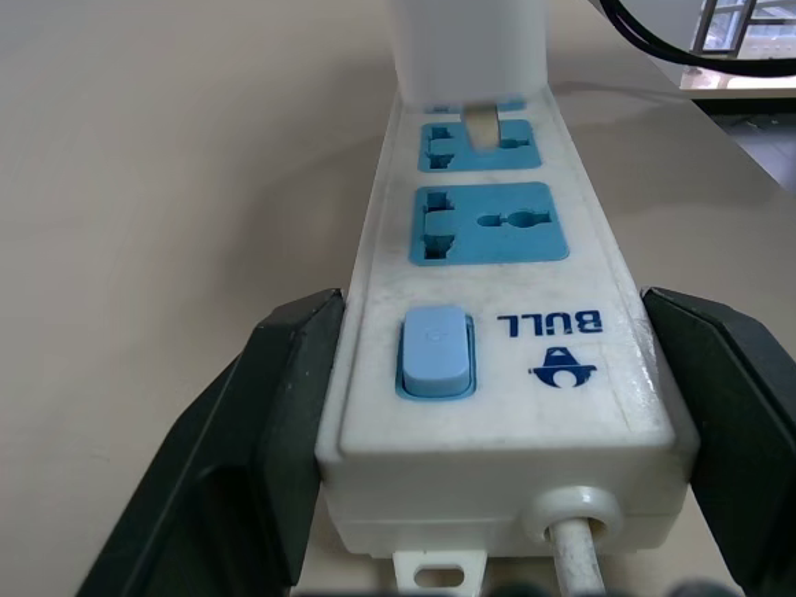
Would cropping away the right half of the photo leave the power strip in it? no
Would it be wrong to deny that the blue rocker switch is to the left of the power strip, from the camera's perspective? yes
